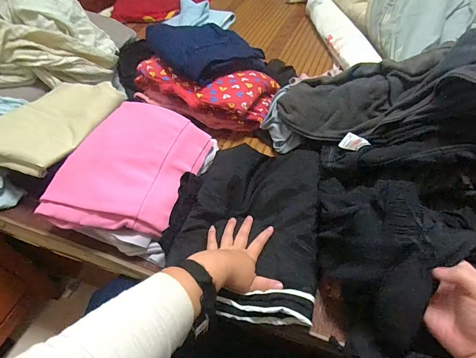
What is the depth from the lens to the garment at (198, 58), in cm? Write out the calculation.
Edges: (151, 52), (264, 53)
Actual size across the line of sight ≈ 30.1 cm
Size in the image = √((264 - 151)² + (53 - 52)²) = 113 px
Focal length ≈ 300 px
Depth = focal length · actual size / size in the image = 300 · 30.1 / 113 = 79.9 cm
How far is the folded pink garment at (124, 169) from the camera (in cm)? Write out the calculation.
Edges: (144, 102), (69, 228)
Actual size across the line of sight ≈ 28.6 cm
Size in the image = √((144 - 69)² + (228 - 102)²) = 147 px
Depth = focal length · actual size / size in the image = 300 · 28.6 / 147 = 58.4 cm
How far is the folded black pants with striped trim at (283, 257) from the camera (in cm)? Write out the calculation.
Edges: (242, 144), (242, 321)
Actual size across the line of sight ≈ 31.5 cm
Size in the image = 321 - 144 = 177 px
Depth = focal length · actual size / size in the image = 300 · 31.5 / 177 = 53.4 cm
